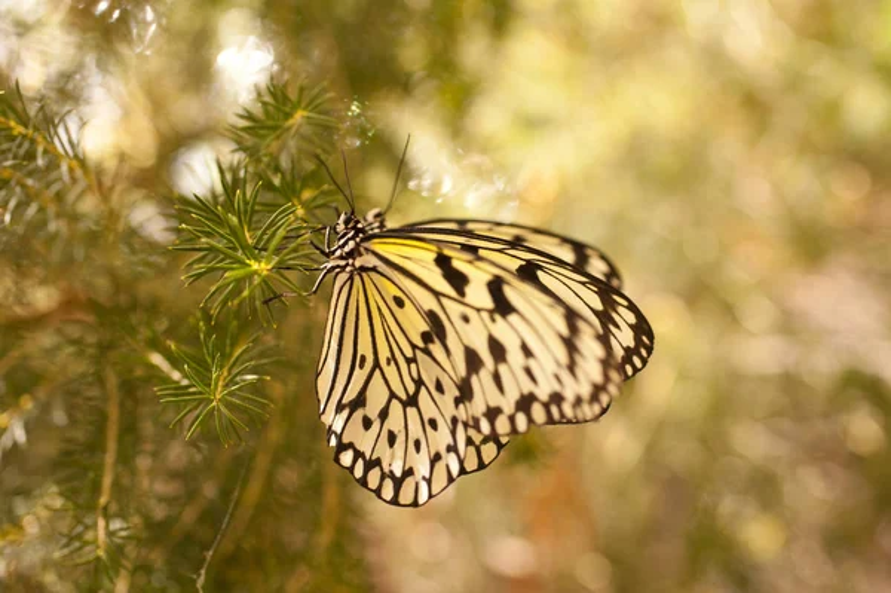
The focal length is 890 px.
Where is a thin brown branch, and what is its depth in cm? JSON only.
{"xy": [109, 462], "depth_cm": 18.7}
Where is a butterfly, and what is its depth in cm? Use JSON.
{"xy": [462, 345], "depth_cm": 18.5}
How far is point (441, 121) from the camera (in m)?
0.260
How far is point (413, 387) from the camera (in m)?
0.184
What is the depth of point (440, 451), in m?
0.174
